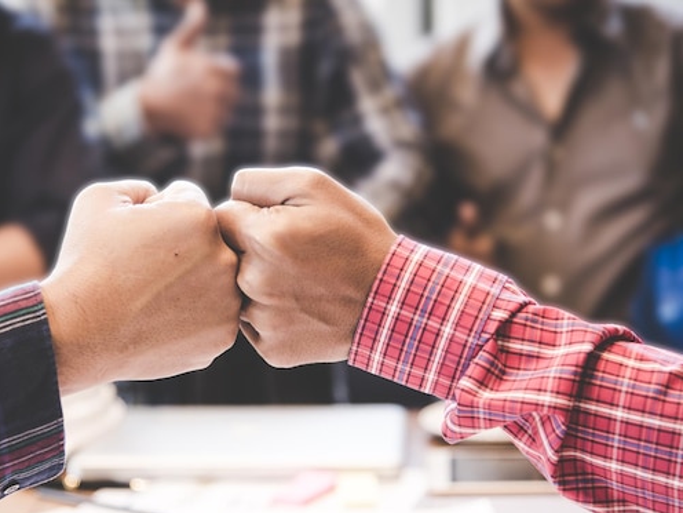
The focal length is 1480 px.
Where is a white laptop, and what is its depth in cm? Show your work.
Position in the image: (243, 443)
Edge pixels: (69, 454), (405, 435)
Size in pixels = √((405 − 69)² + (454 − 435)²) = 337 px
Physical size ≈ 30.0 cm
Distance from the camera = focal length × physical size ÷ size in pixels = 1480 × 30.0 ÷ 337 = 131.8 cm
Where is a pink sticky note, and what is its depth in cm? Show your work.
Position in the image: (306, 487)
Edge pixels: (273, 501), (335, 476)
Size in pixels = √((335 − 273)² + (501 − 476)²) = 67 px
Physical size ≈ 5.5 cm
Distance from the camera = focal length × physical size ÷ size in pixels = 1480 × 5.5 ÷ 67 = 121.5 cm
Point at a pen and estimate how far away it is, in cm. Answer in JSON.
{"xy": [88, 501], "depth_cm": 115.7}
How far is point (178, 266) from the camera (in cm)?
108.7
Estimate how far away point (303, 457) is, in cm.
127.3
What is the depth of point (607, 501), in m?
1.003
